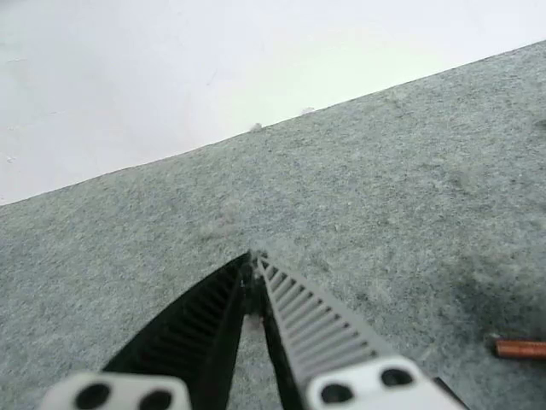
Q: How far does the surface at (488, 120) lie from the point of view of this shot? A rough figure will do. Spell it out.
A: four hundred millimetres
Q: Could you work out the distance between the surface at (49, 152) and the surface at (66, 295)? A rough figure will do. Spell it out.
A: two hundred forty-two millimetres
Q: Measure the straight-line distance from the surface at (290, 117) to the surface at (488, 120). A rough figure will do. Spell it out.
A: two hundred thirty-nine millimetres
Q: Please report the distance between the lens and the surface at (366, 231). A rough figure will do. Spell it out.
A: three hundred thirty-five millimetres
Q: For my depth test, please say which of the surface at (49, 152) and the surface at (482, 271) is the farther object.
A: the surface at (49, 152)
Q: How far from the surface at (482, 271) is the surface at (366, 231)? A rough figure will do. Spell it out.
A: ninety-four millimetres
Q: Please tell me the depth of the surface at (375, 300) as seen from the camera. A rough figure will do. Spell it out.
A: two hundred eighty millimetres
